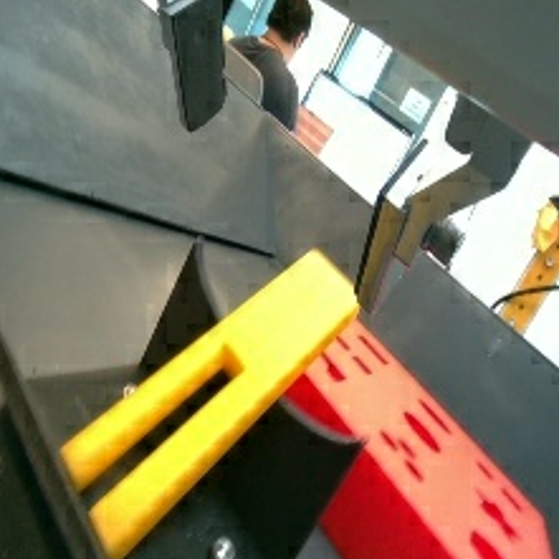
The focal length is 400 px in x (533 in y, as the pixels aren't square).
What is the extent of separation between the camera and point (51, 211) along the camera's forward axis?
1.012ft

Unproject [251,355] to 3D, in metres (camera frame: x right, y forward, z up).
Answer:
(-0.013, 0.187, -0.027)

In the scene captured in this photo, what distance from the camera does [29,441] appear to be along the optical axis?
12.2 centimetres

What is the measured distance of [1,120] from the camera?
0.951 feet

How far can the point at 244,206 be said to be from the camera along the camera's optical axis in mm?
598

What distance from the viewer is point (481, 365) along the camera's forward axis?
1.778 feet

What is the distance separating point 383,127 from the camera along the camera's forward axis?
6.513ft

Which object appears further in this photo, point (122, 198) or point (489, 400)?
point (489, 400)

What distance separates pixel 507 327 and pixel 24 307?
1.827ft

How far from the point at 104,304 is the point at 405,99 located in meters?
2.945

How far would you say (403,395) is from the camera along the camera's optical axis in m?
0.370

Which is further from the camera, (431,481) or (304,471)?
(431,481)

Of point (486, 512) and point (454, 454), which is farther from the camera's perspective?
point (454, 454)

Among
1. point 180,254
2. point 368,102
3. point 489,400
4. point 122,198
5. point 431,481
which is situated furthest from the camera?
point 368,102

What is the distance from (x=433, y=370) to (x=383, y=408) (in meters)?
0.283

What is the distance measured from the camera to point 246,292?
468 mm

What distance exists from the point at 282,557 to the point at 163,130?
38.0cm

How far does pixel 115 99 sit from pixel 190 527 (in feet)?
1.111

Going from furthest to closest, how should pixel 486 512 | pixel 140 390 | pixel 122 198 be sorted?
pixel 122 198
pixel 486 512
pixel 140 390

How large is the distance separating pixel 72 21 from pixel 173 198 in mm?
166

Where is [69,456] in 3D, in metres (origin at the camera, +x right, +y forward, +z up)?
(-0.080, 0.147, -0.051)

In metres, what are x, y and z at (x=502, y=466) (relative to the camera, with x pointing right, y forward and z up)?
(0.281, 0.514, -0.177)

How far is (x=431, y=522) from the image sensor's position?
22.5cm
